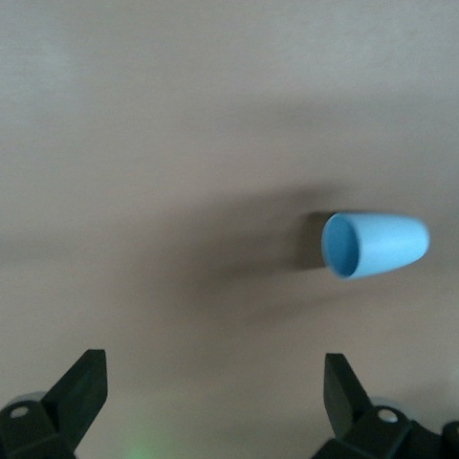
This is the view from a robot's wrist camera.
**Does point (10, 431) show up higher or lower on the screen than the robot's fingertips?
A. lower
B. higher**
A

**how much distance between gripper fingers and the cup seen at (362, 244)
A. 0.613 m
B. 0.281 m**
B

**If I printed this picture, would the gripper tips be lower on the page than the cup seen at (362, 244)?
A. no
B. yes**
B

